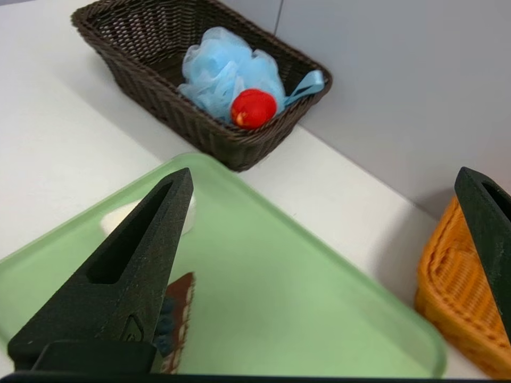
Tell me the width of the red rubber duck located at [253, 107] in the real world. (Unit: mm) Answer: Around 50 millimetres across.
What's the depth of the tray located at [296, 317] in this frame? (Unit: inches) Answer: Somewhere near 13.7 inches.
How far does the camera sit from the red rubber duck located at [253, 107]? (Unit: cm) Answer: Close to 35.3 centimetres.
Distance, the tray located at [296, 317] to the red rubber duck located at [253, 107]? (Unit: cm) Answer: Just about 21.8 centimetres.
